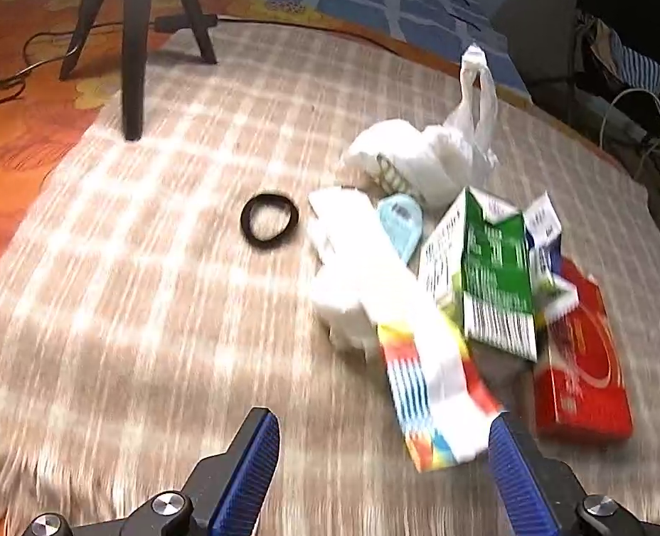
**Between point [367, 248] and point [621, 333], which is nearer the lens? Use a full sentence.**
Of point [621, 333] and point [367, 248], the one in front from the camera's view is point [367, 248].

**distance from point [621, 333] to point [367, 248] in centimeters? Roughly is fine. Use a full sentence.**
The estimated distance from point [367, 248] to point [621, 333] is 26 cm.

**Which sits further from the lens, point [328, 126] or point [435, 354]? Use a full sentence.**
Between point [328, 126] and point [435, 354], the one that lies farther from the camera is point [328, 126].

